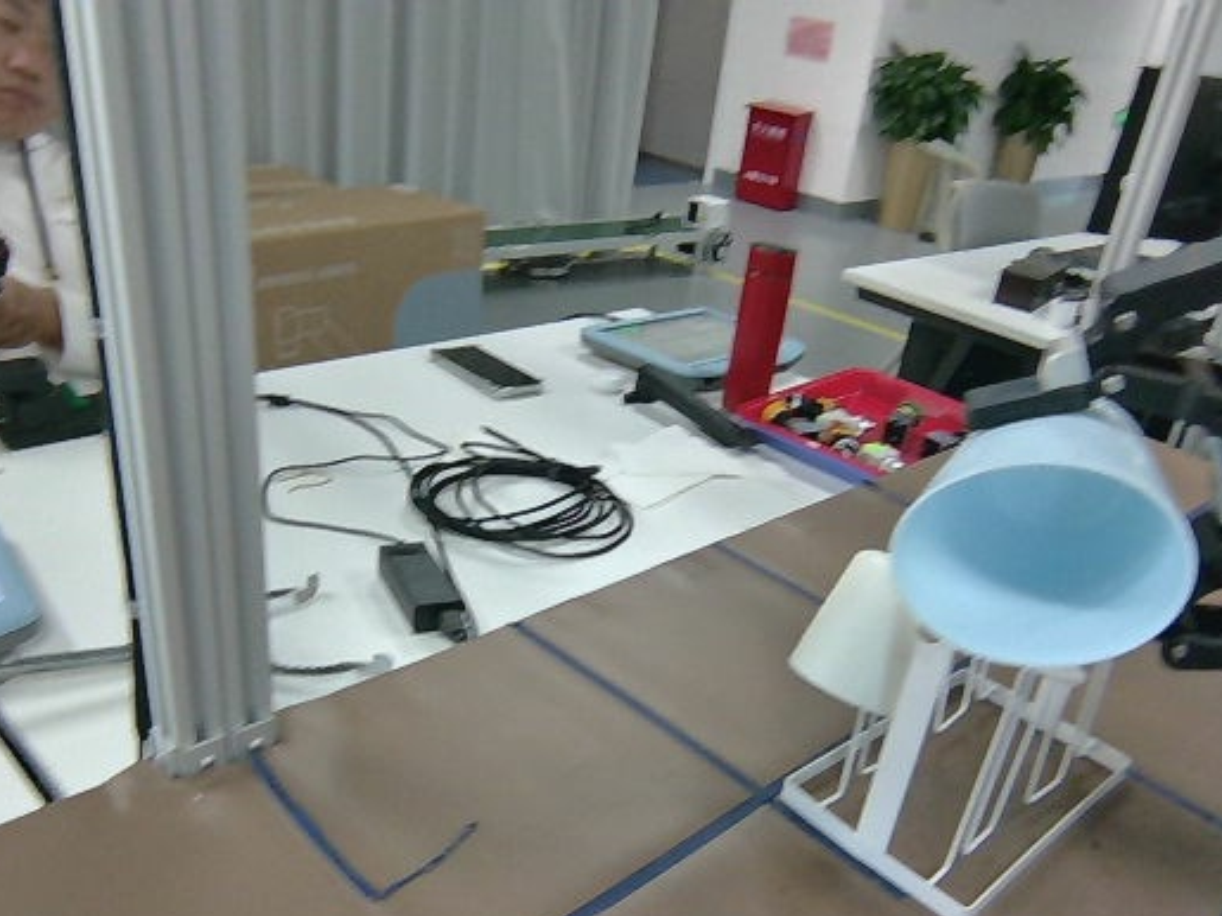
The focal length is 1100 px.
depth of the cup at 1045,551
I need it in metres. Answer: 0.399 m.
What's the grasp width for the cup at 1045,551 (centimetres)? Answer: 9.9 cm
